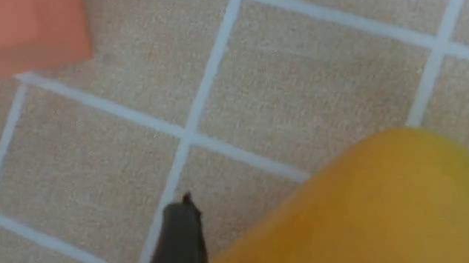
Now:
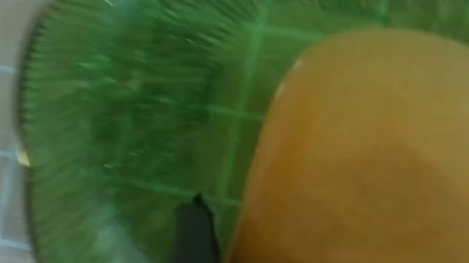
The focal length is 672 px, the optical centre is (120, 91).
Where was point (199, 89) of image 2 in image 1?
out of view
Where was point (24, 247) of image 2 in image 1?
out of view
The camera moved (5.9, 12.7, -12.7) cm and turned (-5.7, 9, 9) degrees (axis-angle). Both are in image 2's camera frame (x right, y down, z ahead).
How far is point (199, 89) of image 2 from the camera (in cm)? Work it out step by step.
Same point in image 1: out of view, so can't triangulate
Depth ≈ 29.0 cm
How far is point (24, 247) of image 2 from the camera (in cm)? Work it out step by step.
Same point in image 1: out of view, so can't triangulate
Depth ≈ 30.4 cm
